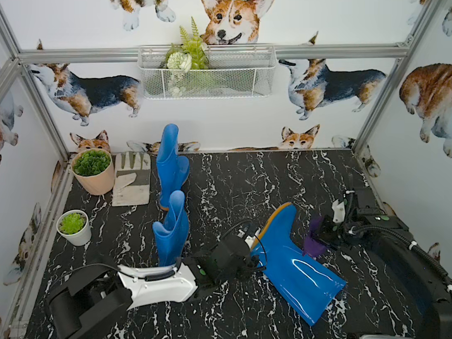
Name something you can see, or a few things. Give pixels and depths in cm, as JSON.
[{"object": "green moss in white pot", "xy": [72, 223], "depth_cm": 91.0}, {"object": "pink ribbed plant pot", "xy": [93, 169], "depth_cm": 104.3}, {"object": "green plant in pink pot", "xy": [87, 163], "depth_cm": 104.0}, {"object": "fern with white flower", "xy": [190, 53], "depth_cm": 83.5}, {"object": "small white plant pot", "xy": [73, 224], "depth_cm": 91.3}]
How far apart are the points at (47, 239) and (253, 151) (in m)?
0.828
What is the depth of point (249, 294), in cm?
87.8
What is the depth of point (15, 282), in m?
0.935
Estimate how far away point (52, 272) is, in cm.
93.1
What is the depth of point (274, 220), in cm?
95.5
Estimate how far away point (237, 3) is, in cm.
86.1
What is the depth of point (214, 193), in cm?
110.9
